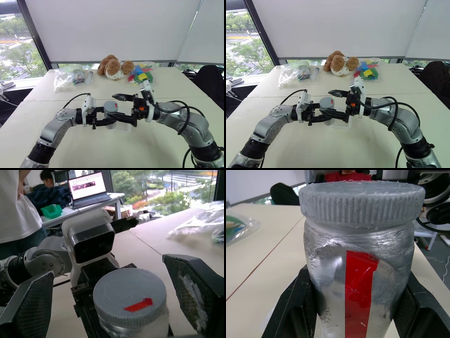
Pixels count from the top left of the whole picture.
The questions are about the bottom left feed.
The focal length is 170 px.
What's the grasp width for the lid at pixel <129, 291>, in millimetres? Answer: About 39 millimetres
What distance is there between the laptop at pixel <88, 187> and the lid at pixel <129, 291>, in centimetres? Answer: About 157.0 centimetres
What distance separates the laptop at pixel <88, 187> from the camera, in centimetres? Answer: About 150.4 centimetres
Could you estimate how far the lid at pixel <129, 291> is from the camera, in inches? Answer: About 3.5 inches
